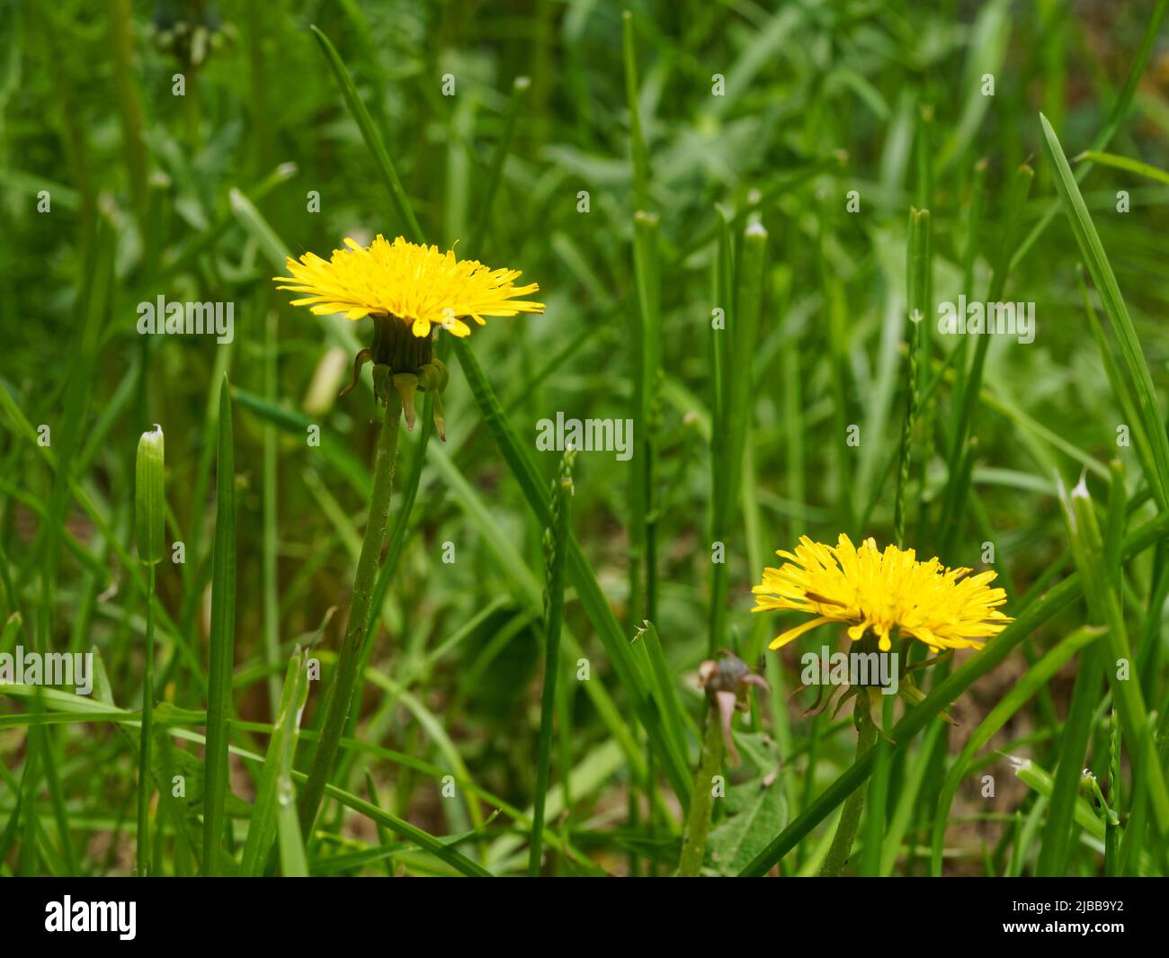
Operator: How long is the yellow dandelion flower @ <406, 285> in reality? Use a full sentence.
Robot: The real-world length of the yellow dandelion flower @ <406, 285> comes to approximately 4.0 cm.
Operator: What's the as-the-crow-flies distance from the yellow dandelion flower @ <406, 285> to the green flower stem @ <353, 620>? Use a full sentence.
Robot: A string stretched from the yellow dandelion flower @ <406, 285> to the green flower stem @ <353, 620> would measure 5.2 cm.
